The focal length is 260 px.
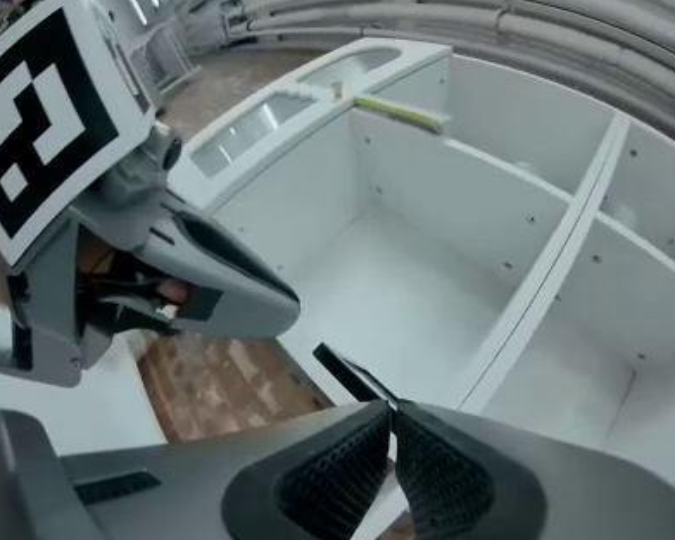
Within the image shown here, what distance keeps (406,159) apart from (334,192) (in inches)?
6.50

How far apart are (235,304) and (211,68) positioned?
3.303m

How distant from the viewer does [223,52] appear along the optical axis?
2645mm

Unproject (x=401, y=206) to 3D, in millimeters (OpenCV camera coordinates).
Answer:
(131, -135, 528)

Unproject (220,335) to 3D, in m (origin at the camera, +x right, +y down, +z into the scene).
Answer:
(-0.061, 0.033, 0.133)

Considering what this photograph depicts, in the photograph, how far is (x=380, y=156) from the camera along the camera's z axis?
45.5 centimetres

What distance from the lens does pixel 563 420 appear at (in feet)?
0.939

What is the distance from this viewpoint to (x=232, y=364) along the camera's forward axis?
616 millimetres

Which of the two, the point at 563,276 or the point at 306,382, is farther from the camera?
the point at 306,382

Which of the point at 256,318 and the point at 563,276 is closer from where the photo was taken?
the point at 256,318

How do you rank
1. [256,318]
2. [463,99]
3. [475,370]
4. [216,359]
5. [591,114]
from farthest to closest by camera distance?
[216,359] > [463,99] > [591,114] > [475,370] > [256,318]

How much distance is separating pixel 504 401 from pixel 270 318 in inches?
15.83

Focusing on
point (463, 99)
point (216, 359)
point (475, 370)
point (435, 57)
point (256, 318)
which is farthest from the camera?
point (216, 359)

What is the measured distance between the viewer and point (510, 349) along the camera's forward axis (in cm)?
17.7

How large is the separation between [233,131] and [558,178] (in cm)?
71.3

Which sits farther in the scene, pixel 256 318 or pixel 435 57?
pixel 435 57

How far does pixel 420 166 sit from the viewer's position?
388mm

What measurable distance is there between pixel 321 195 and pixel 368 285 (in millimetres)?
198

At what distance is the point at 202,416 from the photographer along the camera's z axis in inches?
22.87

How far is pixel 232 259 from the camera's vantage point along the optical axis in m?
0.168

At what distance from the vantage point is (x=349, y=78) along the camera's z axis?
0.482 m

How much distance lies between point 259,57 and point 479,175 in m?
2.540

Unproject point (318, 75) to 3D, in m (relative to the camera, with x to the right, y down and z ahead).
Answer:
(-0.062, -0.448, 0.531)
